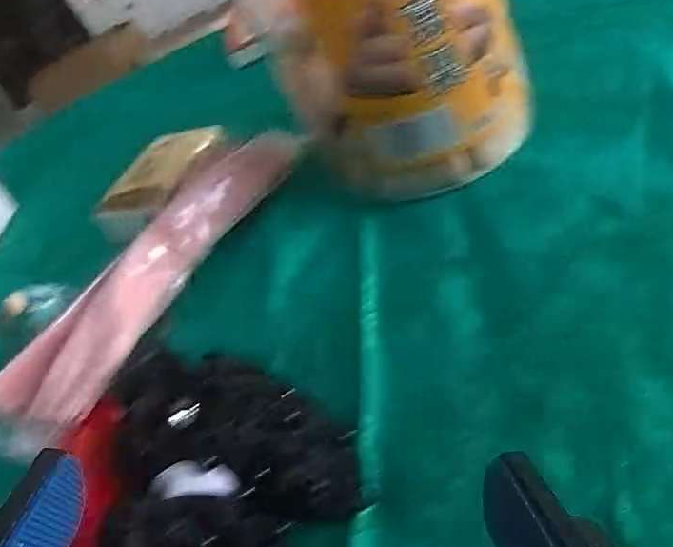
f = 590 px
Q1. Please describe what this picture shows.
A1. A blurred view shows a hand holding a yellow cylindrical container over a green cloth, with a long pink packet, a gold-coloured box, a fluffy black item and a red item nearby, and two gripper jaws at the lower edge.

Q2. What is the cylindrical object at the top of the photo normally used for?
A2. It is normally used for storing and holding its contents.

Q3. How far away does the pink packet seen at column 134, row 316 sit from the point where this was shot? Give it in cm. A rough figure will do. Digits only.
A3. 24

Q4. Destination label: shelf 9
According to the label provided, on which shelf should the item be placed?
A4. Shelf 9

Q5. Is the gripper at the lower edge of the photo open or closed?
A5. The gripper is open.

